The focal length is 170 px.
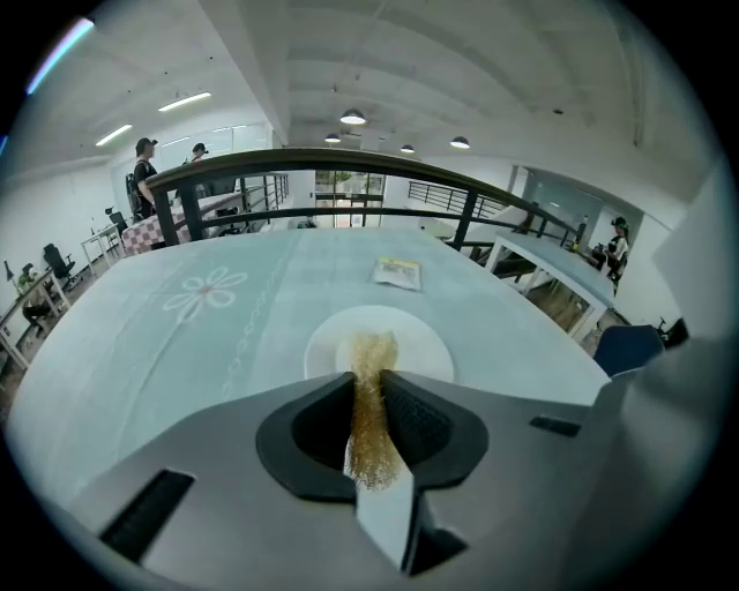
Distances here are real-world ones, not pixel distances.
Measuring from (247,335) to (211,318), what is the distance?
0.073 meters

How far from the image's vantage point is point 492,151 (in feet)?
11.319

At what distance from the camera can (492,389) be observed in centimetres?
14.8

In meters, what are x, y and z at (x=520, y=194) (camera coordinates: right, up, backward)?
(4.268, 2.684, -3.619)

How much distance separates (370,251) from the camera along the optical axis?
40.7 centimetres

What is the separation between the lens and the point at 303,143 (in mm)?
4105

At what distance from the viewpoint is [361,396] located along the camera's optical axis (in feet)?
0.331

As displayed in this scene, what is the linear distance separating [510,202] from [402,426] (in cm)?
149.5

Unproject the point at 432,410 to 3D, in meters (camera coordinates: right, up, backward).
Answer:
(0.027, -0.052, -0.063)

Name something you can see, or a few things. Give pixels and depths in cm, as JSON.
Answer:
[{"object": "railing", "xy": [346, 162], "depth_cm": 55.5}, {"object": "scrubber", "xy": [370, 406], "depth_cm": 9.8}, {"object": "plate", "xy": [416, 348], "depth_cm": 18.7}]

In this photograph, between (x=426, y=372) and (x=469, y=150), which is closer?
(x=426, y=372)

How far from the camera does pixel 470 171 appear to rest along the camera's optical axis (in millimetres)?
4392

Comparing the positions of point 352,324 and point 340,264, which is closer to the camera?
point 352,324

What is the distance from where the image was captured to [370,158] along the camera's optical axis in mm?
577

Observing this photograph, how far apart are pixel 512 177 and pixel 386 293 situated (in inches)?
227.00

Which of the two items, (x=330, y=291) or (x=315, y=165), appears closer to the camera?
(x=330, y=291)

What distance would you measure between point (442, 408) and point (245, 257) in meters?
0.423

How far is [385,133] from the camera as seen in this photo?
4.384 metres
